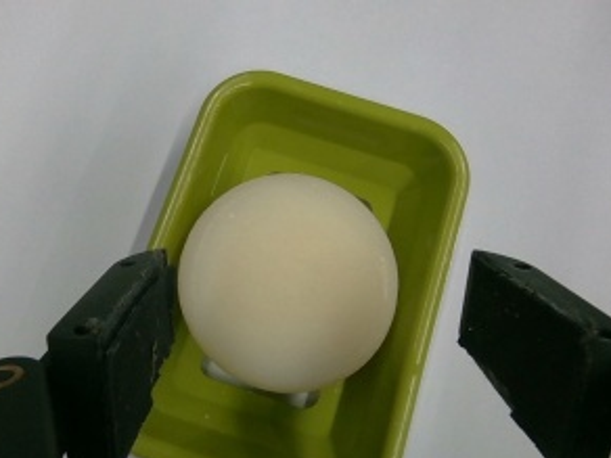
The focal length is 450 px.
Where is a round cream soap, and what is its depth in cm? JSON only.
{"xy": [289, 277], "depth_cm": 12.7}
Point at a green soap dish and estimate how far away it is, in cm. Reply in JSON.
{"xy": [283, 452], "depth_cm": 14.9}
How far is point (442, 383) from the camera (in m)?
0.167
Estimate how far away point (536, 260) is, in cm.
17.9
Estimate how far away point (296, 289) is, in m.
0.127
